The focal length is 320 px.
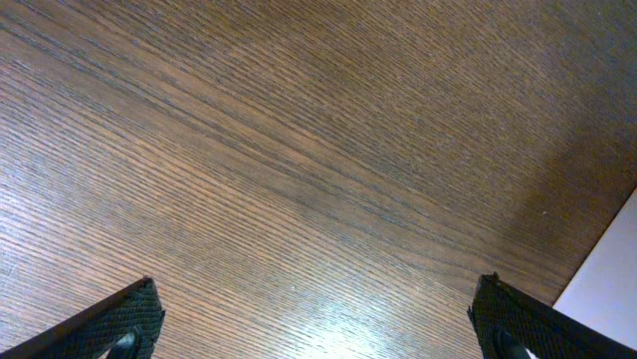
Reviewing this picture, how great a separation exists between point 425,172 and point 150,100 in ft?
0.420

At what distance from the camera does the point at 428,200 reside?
0.162 m

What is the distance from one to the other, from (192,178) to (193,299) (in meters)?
0.058

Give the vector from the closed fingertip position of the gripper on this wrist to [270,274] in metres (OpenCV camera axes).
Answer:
(-0.023, 0.012, 0.061)

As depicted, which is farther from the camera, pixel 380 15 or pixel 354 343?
pixel 354 343

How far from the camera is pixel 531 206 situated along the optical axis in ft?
0.569

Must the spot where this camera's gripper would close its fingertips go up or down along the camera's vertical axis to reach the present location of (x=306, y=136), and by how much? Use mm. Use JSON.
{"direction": "up", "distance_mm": 54}

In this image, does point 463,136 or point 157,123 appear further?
point 463,136

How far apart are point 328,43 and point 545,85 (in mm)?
113

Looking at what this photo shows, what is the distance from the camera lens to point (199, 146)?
0.140 metres

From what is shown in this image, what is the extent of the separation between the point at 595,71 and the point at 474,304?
15.0cm

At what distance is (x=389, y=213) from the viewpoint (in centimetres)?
16.0

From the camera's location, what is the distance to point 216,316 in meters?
0.156

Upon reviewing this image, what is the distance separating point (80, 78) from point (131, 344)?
105mm

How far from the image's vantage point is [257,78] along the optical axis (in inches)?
5.44

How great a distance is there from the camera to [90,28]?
12.4cm

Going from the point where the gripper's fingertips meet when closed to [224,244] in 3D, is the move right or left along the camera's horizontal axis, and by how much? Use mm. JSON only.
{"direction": "left", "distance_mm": 43}

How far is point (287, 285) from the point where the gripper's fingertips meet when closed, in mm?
67

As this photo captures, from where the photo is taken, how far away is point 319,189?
0.499 ft

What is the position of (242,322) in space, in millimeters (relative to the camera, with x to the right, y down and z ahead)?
(-38, 70, 158)

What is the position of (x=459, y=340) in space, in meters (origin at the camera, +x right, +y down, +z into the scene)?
(0.079, 0.091, 0.182)

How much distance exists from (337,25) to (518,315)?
12.4cm

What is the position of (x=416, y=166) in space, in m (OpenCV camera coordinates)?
(0.047, -0.007, 0.158)

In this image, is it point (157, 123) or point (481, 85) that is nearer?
point (157, 123)

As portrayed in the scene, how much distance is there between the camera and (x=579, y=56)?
0.530ft
